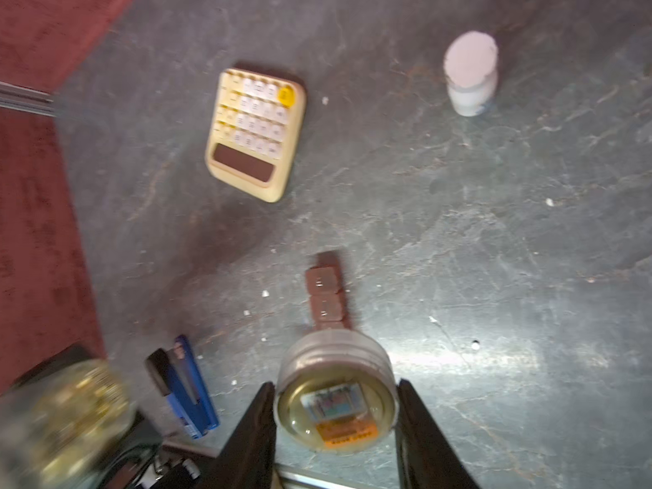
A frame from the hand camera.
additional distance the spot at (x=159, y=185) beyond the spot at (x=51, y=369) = 33 cm
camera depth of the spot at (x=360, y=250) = 31 cm
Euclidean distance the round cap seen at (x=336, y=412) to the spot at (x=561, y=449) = 28 cm
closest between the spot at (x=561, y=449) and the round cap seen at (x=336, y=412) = The round cap seen at (x=336, y=412)
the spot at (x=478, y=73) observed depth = 18 cm
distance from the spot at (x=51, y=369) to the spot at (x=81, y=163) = 63 cm
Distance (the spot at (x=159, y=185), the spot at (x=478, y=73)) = 48 cm
